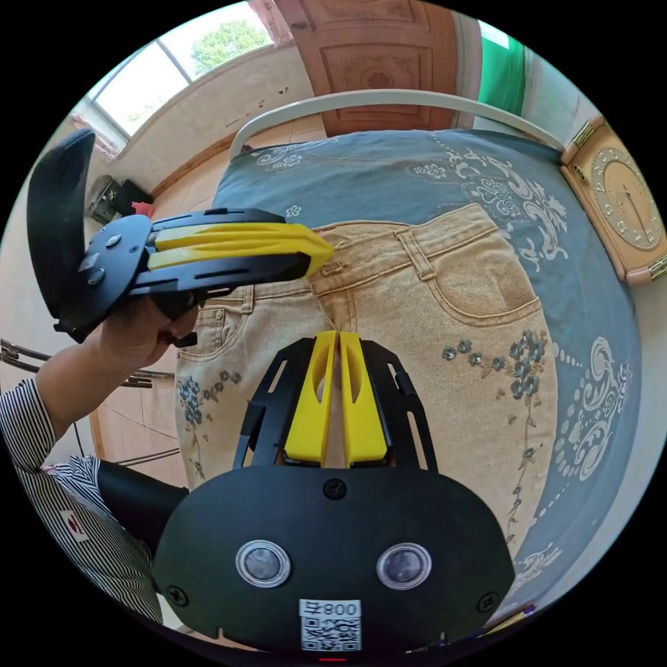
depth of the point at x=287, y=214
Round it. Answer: 28 cm
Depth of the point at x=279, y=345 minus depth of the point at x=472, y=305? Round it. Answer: 5 cm
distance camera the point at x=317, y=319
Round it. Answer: 22 cm
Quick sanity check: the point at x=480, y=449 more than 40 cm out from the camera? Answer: no
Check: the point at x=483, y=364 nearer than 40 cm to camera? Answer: yes
